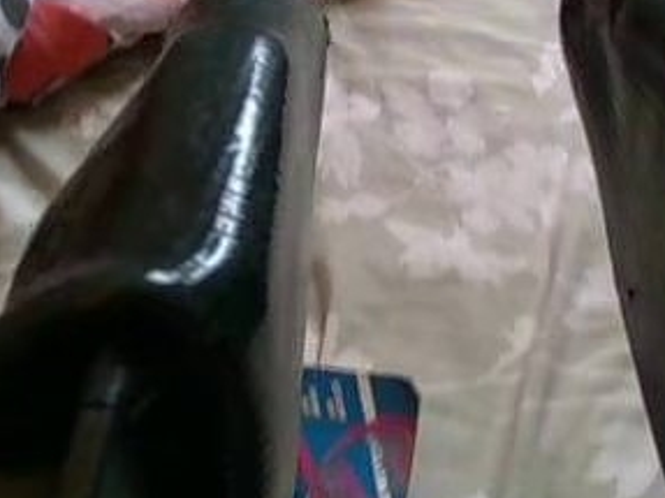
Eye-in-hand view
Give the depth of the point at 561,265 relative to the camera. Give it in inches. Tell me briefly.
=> 18.3 inches from the camera.
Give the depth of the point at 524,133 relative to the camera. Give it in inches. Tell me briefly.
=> 20.5 inches from the camera.
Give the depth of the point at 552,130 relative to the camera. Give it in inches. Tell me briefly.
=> 20.6 inches from the camera.
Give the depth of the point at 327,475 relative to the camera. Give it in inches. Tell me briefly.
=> 15.1 inches from the camera.
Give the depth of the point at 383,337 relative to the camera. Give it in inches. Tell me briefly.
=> 17.2 inches from the camera.
